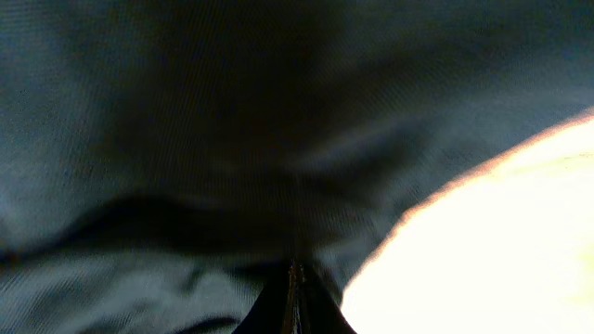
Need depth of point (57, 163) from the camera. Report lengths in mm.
Approx. 83 millimeters
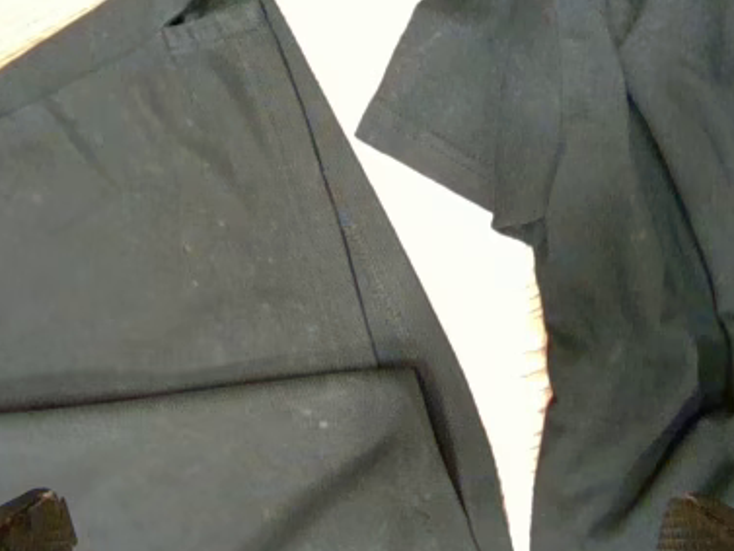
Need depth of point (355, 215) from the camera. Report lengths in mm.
Approx. 270 millimeters
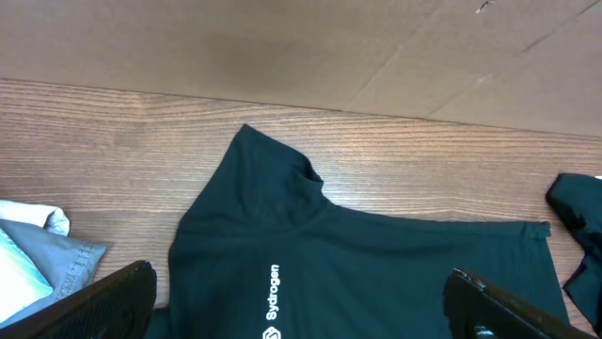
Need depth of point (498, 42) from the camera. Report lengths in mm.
Approx. 315 millimeters
